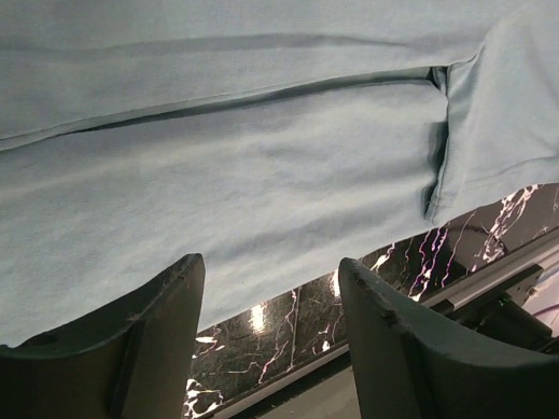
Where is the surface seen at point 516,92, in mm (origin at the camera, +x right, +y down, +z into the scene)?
(161, -80, 285)

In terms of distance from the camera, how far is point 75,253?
0.17 m

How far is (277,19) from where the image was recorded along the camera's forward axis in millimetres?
169

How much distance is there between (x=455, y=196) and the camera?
29.0 centimetres

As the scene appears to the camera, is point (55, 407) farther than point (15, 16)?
No

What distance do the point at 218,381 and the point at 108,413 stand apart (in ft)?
0.76

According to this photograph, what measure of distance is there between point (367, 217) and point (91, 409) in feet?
0.74

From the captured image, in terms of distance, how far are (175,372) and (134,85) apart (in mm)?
102

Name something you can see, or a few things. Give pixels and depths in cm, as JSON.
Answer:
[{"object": "shirt", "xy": [210, 166], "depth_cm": 18.5}]

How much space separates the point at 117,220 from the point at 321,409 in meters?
0.30

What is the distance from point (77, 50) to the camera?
0.14 metres

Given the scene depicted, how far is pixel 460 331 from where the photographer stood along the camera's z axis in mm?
83

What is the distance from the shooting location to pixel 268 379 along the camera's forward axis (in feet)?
1.04

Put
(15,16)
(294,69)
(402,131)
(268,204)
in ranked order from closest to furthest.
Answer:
(15,16)
(294,69)
(268,204)
(402,131)

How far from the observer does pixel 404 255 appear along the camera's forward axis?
33.4 cm

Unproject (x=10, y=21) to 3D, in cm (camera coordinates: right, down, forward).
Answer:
(-8.2, -5.7, 12.6)

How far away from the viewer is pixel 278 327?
0.29 metres

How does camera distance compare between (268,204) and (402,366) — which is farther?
(268,204)
